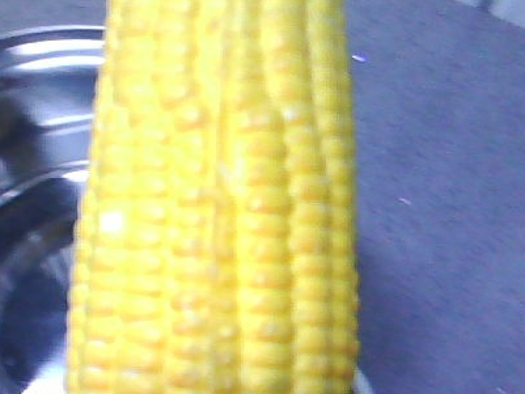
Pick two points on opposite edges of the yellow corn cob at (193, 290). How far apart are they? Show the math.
True size ≈ 4.2 cm
Edge pixels: (72, 290), (355, 290)
Apparent size = 355 - 72 = 283 px
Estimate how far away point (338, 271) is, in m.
0.10
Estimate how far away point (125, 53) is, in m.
0.10
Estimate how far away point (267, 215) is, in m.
0.09
